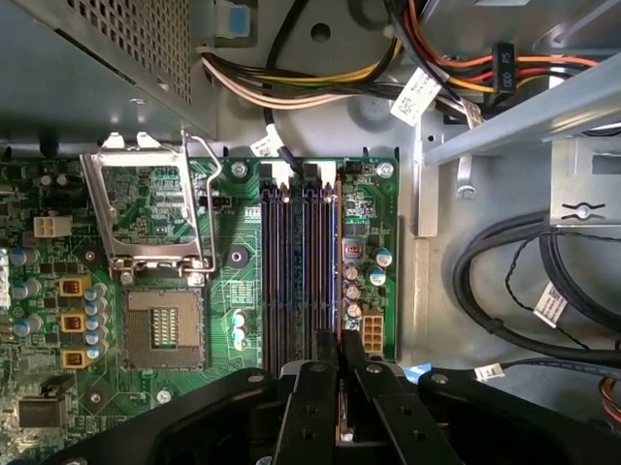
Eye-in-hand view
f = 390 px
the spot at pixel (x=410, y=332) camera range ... 20.8 cm.
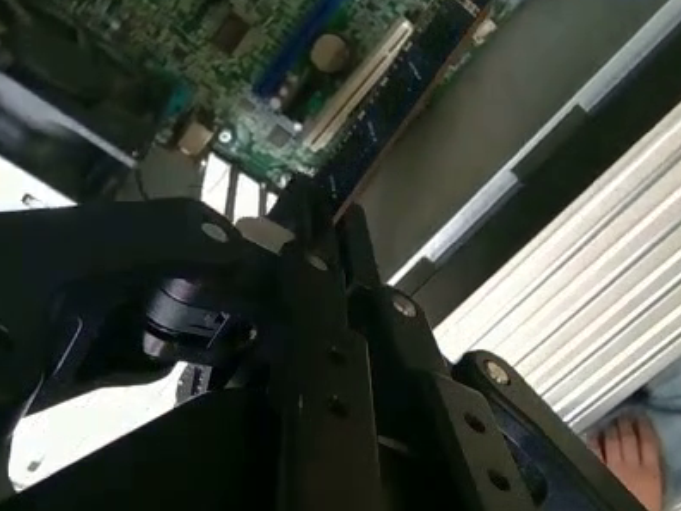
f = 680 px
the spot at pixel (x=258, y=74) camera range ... 37.3 cm.
